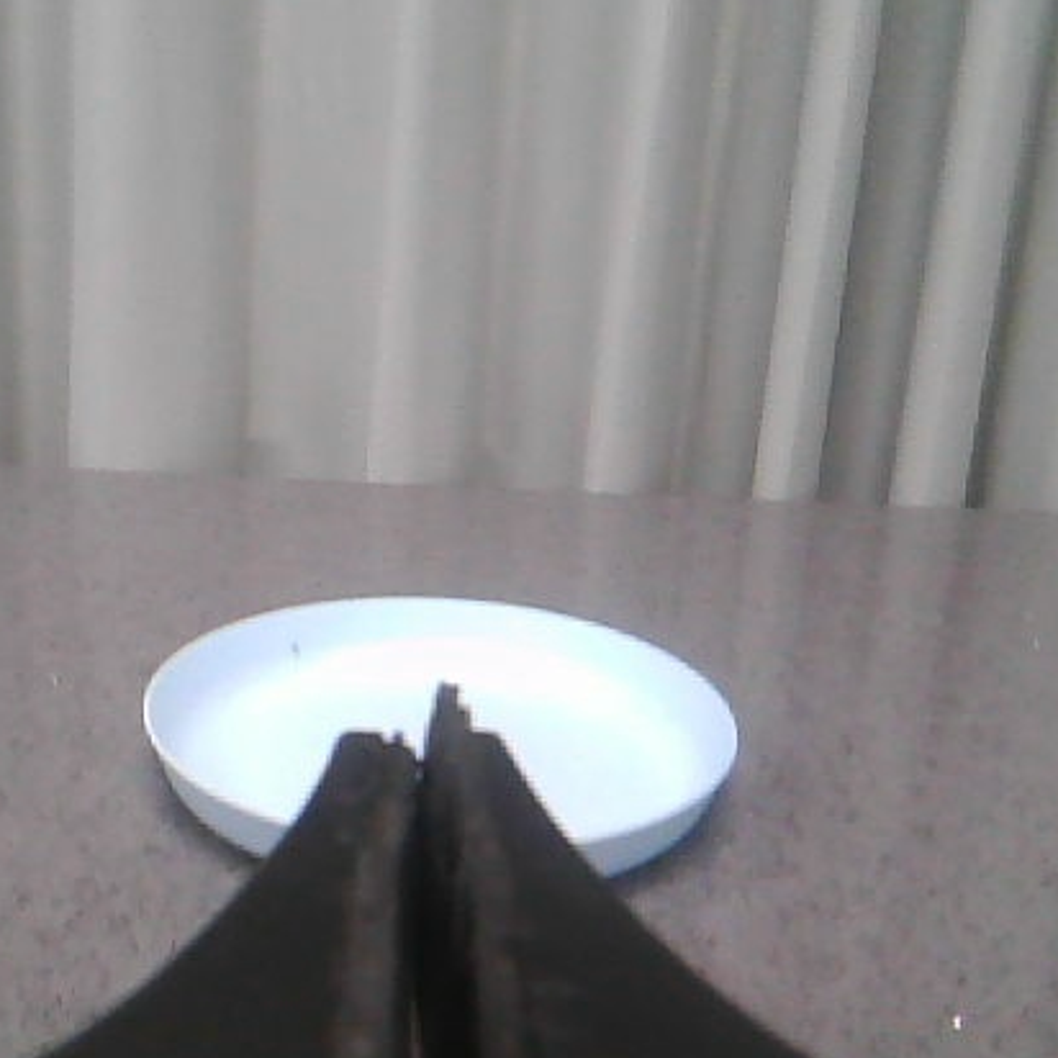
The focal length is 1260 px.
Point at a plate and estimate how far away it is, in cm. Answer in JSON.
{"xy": [620, 738], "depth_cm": 42.1}
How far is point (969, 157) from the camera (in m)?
0.712
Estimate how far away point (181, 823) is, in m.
0.355
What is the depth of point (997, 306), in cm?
74.4
